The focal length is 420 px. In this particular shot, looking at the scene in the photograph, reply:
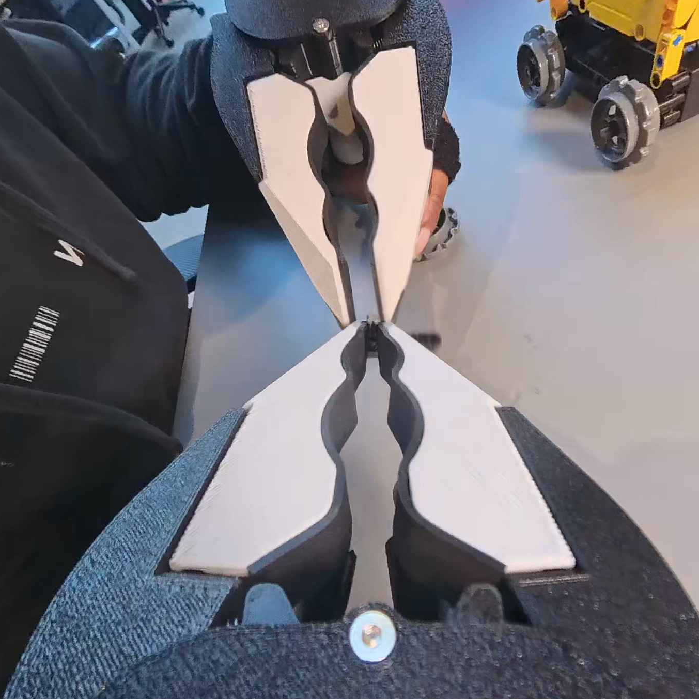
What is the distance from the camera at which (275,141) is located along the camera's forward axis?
0.164 m

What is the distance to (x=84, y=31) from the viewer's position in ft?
9.068

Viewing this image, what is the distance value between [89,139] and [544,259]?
0.326 meters

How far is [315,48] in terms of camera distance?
168mm

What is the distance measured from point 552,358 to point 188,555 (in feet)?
0.537

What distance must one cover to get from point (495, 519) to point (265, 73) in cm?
17.8

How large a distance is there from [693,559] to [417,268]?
0.180 metres

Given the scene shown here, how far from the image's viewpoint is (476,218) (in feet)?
0.791

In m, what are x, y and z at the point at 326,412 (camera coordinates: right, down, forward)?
(-0.004, 0.014, 0.093)

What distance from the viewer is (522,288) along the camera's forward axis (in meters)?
0.203

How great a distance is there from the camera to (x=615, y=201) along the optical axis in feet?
0.664

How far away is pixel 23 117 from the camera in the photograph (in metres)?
0.285

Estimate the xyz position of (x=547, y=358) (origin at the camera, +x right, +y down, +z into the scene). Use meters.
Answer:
(0.089, 0.004, 0.179)

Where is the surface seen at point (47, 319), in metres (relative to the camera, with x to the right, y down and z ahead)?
(-0.161, -0.015, 0.240)

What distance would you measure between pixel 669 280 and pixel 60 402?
0.927 ft

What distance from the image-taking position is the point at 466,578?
64 mm

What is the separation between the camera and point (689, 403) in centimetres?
14.4
